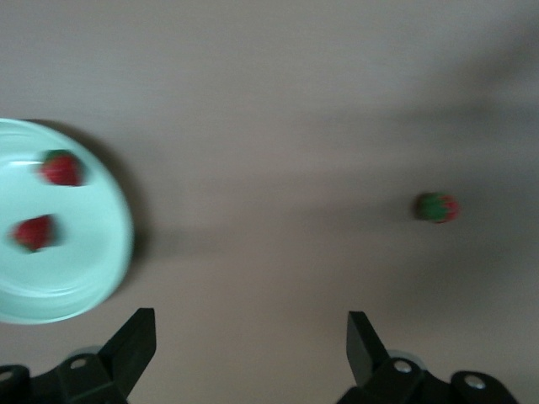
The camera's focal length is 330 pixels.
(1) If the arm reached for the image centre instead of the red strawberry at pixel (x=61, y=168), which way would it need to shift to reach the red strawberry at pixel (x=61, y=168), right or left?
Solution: left
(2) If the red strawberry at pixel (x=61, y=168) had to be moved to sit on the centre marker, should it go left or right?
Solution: right
